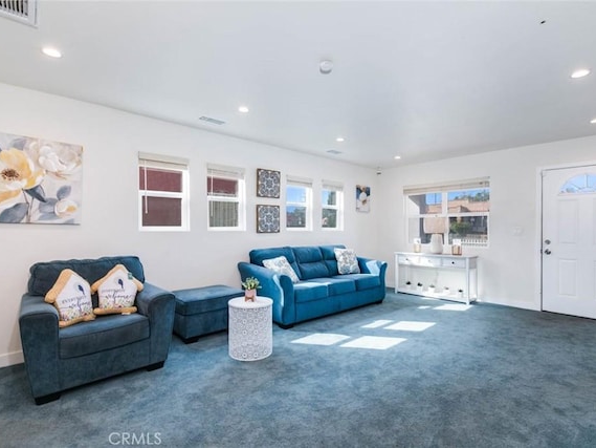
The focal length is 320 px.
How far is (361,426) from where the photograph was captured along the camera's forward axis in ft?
6.54

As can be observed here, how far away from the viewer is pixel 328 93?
303 cm

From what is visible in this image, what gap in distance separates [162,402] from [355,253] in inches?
172

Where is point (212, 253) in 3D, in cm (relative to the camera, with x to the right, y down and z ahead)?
(-114, 39, 431)

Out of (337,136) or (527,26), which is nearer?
(527,26)

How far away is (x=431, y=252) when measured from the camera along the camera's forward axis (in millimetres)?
5735

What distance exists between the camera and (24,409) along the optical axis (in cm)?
225

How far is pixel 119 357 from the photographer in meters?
2.61

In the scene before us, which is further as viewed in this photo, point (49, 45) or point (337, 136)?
point (337, 136)

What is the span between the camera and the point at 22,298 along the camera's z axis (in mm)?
2777

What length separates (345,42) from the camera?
2.20 metres

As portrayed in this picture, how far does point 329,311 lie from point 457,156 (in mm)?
3557

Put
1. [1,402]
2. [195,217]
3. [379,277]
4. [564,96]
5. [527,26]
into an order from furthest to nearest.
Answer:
[379,277] > [195,217] > [564,96] > [1,402] > [527,26]

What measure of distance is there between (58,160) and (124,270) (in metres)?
1.26

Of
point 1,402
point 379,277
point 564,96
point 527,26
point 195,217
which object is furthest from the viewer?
point 379,277

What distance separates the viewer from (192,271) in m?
4.12

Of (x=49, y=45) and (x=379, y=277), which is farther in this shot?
(x=379, y=277)

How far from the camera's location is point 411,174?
20.6ft

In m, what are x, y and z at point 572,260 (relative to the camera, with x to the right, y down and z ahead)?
(3.87, 0.52, 4.41)

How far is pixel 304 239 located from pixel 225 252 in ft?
4.90

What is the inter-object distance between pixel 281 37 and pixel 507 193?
14.9ft

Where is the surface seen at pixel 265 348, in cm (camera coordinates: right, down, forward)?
(-31, 120, 310)

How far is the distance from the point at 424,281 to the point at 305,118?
4011 mm
